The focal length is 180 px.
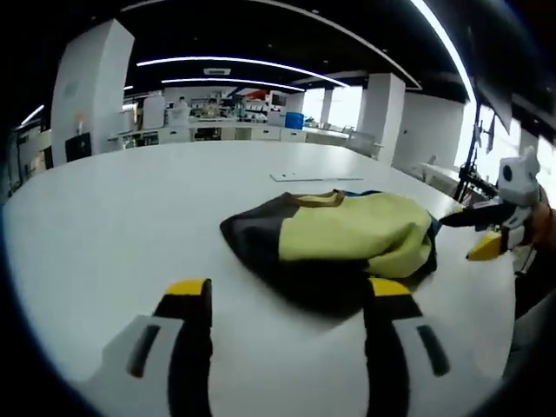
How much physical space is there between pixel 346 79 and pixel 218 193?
6.430 m

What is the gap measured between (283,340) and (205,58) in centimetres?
541.7

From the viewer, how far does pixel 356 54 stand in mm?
2831

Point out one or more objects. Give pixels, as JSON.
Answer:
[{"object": "smooth white table", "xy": [113, 217]}]

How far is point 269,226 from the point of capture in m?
0.196

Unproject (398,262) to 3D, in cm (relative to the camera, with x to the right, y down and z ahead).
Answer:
(11.1, 5.8, 15.0)

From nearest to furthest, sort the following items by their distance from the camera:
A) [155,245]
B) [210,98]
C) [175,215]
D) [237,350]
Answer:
1. [237,350]
2. [155,245]
3. [175,215]
4. [210,98]

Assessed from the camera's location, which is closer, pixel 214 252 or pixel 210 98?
pixel 214 252

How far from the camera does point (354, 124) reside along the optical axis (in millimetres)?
5072

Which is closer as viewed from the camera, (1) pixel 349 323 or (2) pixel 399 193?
(1) pixel 349 323

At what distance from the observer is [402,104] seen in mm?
3499

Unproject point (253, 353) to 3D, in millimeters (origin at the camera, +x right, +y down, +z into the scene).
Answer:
(-24, 110, 101)

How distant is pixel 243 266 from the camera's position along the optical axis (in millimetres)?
183

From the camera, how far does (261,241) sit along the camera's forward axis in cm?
18.0

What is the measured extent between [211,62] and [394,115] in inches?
212.32

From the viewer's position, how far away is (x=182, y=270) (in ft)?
0.524

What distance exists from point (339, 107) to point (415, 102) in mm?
2704

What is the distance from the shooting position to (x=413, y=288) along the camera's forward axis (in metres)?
0.162
